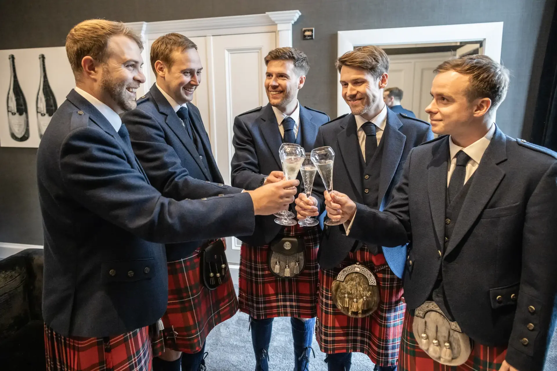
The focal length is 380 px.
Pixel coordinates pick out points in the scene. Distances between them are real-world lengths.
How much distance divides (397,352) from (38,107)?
4031 mm

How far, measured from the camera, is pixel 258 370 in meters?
2.19

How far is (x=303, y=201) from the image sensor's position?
1543 mm

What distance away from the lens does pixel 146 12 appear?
3.47 metres

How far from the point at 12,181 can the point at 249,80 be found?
115 inches

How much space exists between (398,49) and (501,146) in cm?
207

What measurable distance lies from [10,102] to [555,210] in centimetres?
470

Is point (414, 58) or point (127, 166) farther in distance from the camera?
point (414, 58)

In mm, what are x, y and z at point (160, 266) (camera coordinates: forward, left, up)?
(1357, 426, -293)

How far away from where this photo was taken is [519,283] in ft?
4.03

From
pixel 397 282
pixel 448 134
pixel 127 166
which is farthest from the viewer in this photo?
pixel 397 282

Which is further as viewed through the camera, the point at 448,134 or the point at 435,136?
the point at 435,136

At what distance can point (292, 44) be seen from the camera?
10.7 ft

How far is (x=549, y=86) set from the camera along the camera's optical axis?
2.89 m

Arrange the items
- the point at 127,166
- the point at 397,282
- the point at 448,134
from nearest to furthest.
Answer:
1. the point at 127,166
2. the point at 448,134
3. the point at 397,282

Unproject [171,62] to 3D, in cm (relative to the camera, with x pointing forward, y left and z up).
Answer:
(181, 52, 59)

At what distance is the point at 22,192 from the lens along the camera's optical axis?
4168mm

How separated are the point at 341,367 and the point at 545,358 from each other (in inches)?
38.8

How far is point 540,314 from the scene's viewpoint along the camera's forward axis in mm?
1140

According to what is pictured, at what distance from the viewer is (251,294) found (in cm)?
208

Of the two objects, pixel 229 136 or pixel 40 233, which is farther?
pixel 40 233

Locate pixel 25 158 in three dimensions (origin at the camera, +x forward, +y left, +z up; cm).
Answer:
(406, 273, 29)

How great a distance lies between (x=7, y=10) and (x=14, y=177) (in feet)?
5.62
